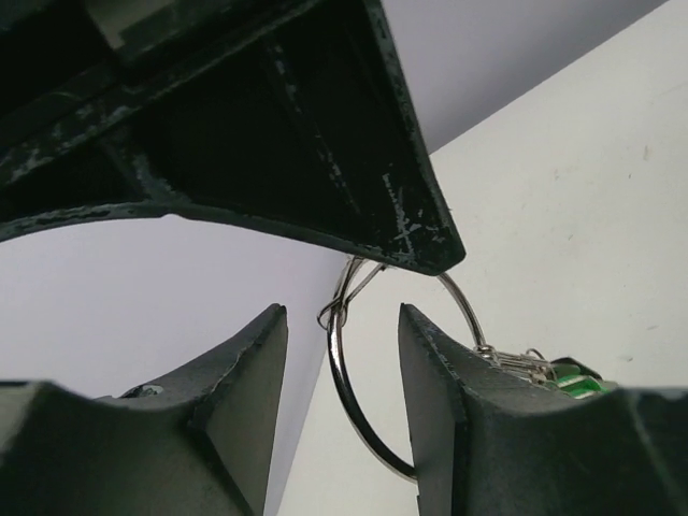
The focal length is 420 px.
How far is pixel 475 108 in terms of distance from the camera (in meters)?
0.698

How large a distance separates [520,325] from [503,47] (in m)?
0.409

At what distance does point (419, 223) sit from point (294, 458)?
2.193ft

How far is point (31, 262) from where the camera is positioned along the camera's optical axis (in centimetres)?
58.9

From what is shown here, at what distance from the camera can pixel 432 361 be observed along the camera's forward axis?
9.2cm

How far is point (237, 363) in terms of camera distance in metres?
0.092

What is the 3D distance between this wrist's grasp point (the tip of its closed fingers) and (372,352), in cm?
49.6

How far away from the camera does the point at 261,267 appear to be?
0.766m

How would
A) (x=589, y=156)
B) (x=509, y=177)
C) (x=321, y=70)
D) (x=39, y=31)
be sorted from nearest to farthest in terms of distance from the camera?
(x=39, y=31)
(x=321, y=70)
(x=589, y=156)
(x=509, y=177)

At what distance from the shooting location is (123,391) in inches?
24.03

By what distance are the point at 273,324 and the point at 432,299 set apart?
0.463 m

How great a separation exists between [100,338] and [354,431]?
391 millimetres

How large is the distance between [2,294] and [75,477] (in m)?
0.682

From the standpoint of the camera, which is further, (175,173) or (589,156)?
(589,156)

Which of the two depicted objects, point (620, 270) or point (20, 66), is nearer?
point (20, 66)

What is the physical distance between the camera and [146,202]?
9.2cm

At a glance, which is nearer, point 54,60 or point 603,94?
point 54,60

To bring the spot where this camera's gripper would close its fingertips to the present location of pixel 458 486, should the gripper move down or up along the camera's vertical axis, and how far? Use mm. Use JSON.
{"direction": "down", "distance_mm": 20}

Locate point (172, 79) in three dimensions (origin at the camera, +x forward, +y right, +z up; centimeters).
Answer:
(8.1, -3.3, 3.6)

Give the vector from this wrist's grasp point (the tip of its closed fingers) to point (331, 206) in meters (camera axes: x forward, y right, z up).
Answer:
(-0.039, -0.003, 0.032)

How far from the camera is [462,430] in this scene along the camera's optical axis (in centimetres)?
6.7

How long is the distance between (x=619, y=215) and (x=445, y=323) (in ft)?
0.727

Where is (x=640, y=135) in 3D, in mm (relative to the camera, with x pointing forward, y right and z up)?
(402, 285, 122)

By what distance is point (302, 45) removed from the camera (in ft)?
0.302

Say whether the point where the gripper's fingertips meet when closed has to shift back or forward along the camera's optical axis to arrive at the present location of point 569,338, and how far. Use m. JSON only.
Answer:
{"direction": "forward", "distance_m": 0.223}

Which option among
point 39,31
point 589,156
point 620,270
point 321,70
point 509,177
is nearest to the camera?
point 39,31

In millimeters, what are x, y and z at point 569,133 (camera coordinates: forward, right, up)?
(485, 261, 149)
